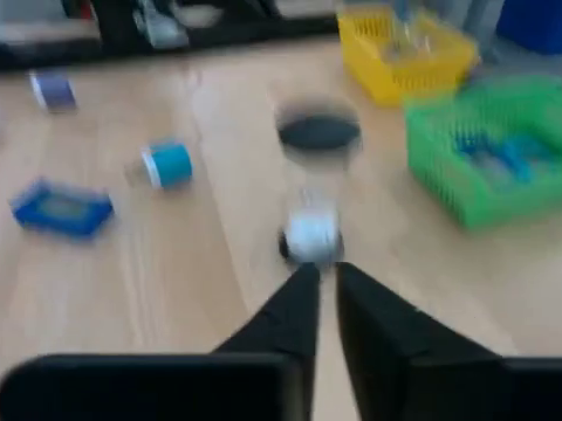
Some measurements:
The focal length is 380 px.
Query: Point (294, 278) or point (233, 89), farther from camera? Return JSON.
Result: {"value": "point (233, 89)"}
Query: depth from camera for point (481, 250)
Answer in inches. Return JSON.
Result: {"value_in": 10.6}
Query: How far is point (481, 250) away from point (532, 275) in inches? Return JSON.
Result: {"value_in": 1.4}
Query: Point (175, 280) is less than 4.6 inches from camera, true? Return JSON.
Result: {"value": false}
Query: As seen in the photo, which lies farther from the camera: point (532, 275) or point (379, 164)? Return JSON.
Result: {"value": "point (379, 164)"}
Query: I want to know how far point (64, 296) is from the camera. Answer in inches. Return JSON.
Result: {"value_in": 9.6}
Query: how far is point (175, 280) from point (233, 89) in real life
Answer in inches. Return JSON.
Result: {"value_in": 10.8}
